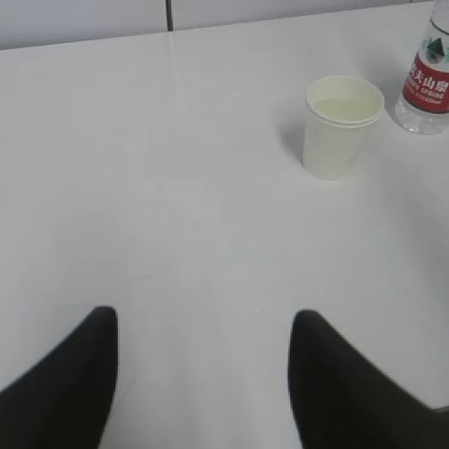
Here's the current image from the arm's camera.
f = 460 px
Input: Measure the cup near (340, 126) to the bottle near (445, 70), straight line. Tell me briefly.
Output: About 0.144 metres, straight-line.
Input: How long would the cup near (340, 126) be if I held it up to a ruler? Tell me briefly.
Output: close to 0.099 metres
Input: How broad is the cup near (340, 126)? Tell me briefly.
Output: It measures about 0.058 metres.
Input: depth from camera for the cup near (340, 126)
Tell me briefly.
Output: Roughly 0.405 metres from the viewpoint.
